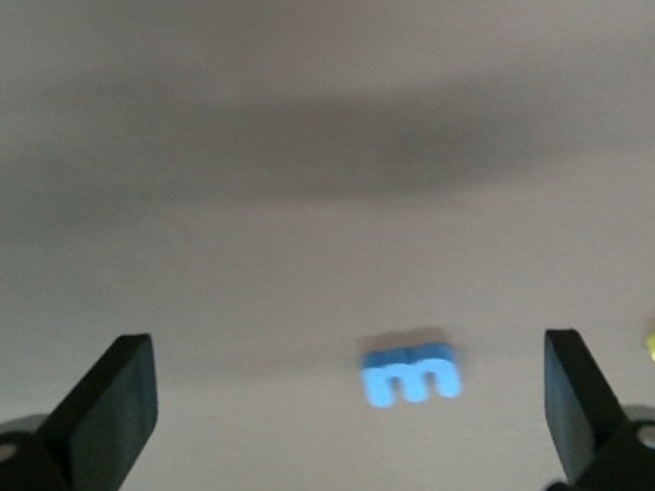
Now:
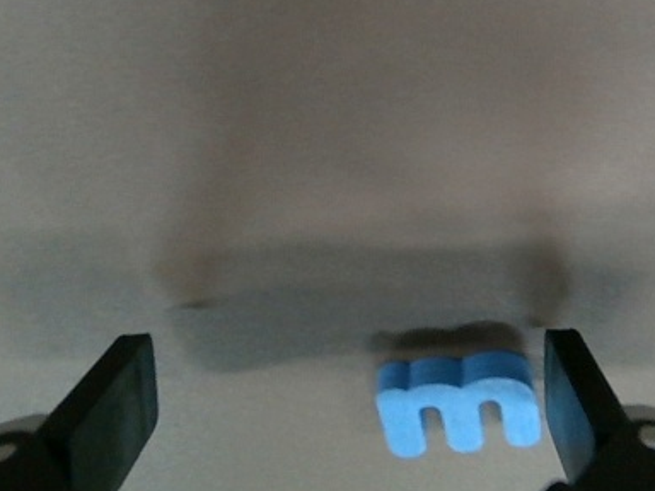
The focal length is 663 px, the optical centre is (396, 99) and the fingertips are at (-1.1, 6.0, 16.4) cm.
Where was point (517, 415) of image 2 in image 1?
[446, 378]
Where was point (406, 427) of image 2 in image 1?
[379, 389]
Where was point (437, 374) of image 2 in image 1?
[397, 358]
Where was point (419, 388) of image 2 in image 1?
[387, 366]
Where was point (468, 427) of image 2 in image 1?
[416, 387]
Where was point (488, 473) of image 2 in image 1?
[429, 414]
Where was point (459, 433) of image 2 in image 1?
[412, 391]
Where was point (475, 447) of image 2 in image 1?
[421, 399]
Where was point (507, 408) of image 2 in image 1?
[439, 375]
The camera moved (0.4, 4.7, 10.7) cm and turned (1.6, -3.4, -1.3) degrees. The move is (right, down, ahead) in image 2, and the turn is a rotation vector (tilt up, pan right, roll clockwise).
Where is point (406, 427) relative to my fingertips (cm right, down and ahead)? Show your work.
In image 1: (379, 389)
Lens distortion: small, but the shift is too small to rely on once the turn is undone
Estimated depth ≈ 15.0 cm
Right of the camera = (x - centre x) · depth / focal length = (406 - 396) · 15.0 / 663 = 0.2 cm
Down from the camera = (y - centre y) · depth / focal length = (427 - 99) · 15.0 / 663 = 7.4 cm
Offset = (right, down, depth) - fingertips = (0.2, 7.4, 15.0) - (-1.1, 6.0, 16.4) = (1.3, 1.4, -1.4) cm
Between the fingers? maybe
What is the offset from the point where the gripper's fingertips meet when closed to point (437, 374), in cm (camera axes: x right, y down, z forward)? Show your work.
In image 1: (397, 358)
Lens distortion: small
With the camera's turn undone = (397, 358) rotated by (-1.6, 3.4, 1.3) degrees = (430, 380)
Disparity in x = 430 - 437 = -7 px, too small to triangulate
Estimated depth ≈ 14.6 cm
Right of the camera = (x - centre x) · depth / focal length = (437 - 396) · 14.6 / 663 = 0.9 cm
Down from the camera = (y - centre y) · depth / focal length = (374 - 99) · 14.6 / 663 = 6.1 cm
Offset = (right, down, depth) - fingertips = (0.9, 6.1, 14.6) - (-1.1, 6.0, 16.4) = (2.0, 0.1, -1.8) cm
Between the fingers? yes
